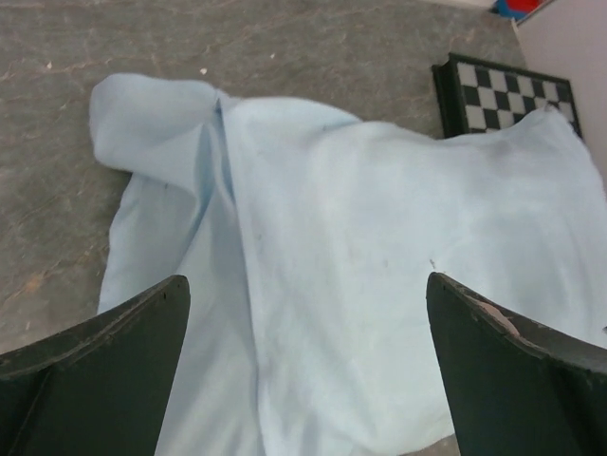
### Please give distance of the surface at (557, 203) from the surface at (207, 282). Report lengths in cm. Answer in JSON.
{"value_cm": 39}

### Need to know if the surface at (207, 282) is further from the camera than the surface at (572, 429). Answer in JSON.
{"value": true}

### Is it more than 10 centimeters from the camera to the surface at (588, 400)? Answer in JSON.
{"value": false}

